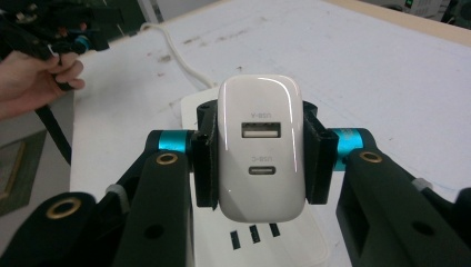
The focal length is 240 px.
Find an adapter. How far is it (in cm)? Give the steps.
Position in the image: (262, 193)
Endpoints: (259, 76), (262, 222)
Size in pixels = √((262 − 259)² + (222 − 76)²) = 146 px
True size ≈ 5.9 cm
Distance = focal length × true size ÷ size in pixels = 240 × 5.9 ÷ 146 = 9.7 cm
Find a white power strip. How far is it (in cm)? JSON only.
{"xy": [294, 248], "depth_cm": 15.5}
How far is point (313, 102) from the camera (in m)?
0.287
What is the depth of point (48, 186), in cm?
137.3
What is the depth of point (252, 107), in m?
0.099
